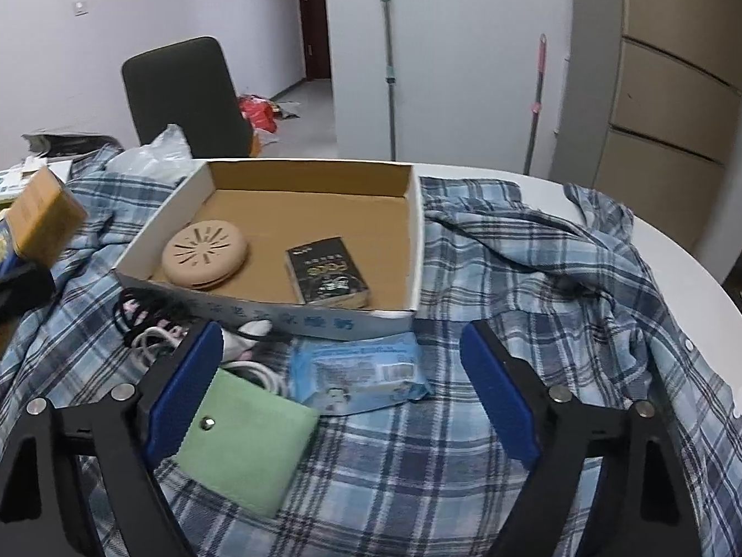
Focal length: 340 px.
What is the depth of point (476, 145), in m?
1.286
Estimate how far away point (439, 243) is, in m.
0.301
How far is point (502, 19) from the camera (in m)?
0.963
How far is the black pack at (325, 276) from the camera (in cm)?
25.9
